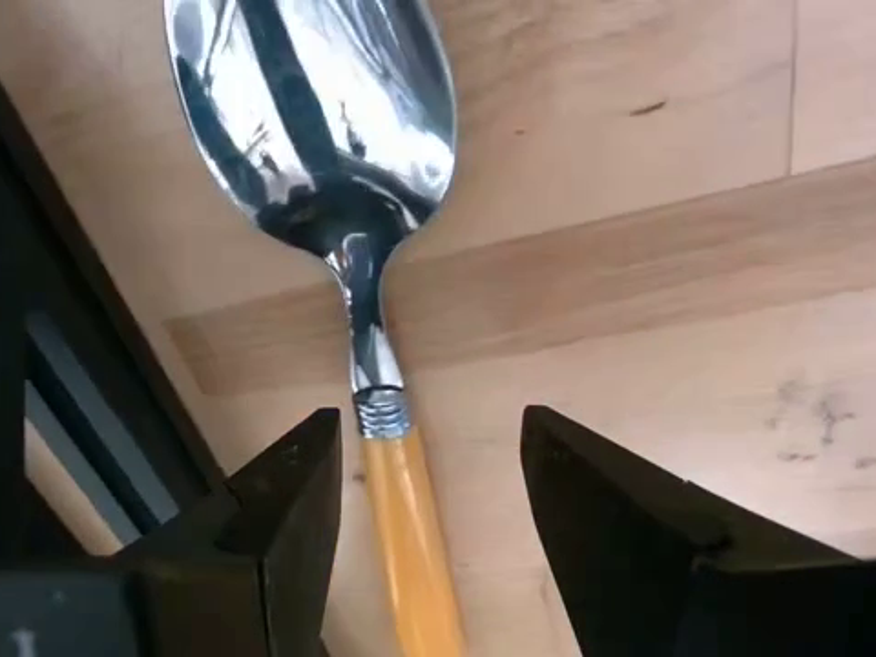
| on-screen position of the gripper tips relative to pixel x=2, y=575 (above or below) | Above. |
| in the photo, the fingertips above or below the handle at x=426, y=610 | Above. |
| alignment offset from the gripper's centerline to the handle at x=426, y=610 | Right by 0.4 centimeters, down by 6.2 centimeters. |
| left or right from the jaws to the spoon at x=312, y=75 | Left. |
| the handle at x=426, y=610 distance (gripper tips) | 6.5 centimeters. |
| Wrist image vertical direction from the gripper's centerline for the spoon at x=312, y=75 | Up. |
